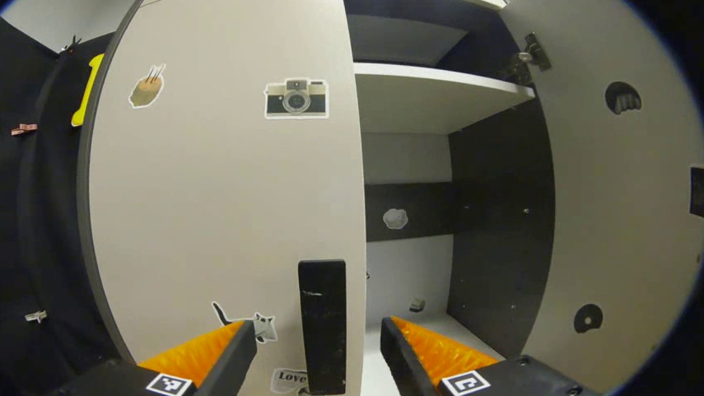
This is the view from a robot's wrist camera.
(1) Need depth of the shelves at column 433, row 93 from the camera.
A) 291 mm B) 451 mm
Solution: A
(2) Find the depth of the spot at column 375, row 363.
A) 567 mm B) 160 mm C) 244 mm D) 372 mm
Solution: D
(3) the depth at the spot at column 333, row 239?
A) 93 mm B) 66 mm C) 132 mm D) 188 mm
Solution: D
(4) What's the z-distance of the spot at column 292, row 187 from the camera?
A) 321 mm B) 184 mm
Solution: B
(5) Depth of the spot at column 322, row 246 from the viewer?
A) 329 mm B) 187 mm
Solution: B
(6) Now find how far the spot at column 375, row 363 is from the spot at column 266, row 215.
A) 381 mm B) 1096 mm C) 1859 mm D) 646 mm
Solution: A
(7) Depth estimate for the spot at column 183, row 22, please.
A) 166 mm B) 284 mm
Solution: A
